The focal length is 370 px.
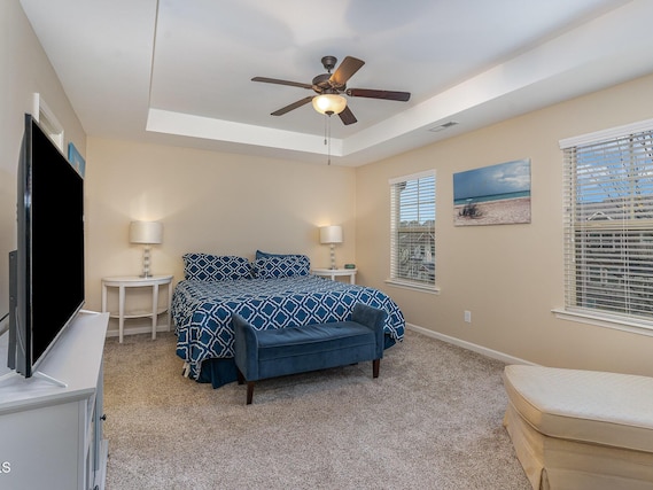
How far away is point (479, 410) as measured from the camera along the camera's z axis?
8.28 ft

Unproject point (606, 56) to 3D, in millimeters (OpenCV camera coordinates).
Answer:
(1796, -1206, 2301)

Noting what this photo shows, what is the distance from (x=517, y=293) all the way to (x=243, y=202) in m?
3.62

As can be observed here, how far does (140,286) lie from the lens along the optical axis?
440 cm

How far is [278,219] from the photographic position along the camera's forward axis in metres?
5.44

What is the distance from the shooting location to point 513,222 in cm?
345

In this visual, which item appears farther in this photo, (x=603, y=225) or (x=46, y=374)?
(x=603, y=225)

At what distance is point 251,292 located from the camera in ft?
11.6

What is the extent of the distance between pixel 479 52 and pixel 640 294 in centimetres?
216

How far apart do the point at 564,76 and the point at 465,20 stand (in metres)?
0.85

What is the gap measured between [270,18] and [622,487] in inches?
125

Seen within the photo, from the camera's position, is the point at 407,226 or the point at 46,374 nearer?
the point at 46,374

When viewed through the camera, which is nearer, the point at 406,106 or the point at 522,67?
the point at 522,67

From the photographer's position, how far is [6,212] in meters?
1.85

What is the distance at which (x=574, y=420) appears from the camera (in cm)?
163

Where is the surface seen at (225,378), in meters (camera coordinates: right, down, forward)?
(-0.81, 1.07, 3.00)

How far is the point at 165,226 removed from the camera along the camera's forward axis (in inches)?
188

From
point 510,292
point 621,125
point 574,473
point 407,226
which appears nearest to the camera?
point 574,473

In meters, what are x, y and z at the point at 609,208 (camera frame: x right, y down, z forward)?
(2.20, -0.28, 2.78)

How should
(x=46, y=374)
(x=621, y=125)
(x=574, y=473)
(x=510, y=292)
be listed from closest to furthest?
1. (x=46, y=374)
2. (x=574, y=473)
3. (x=621, y=125)
4. (x=510, y=292)

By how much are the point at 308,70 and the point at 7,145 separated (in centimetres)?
215

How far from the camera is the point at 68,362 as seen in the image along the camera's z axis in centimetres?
136

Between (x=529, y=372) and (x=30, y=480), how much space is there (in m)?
2.27
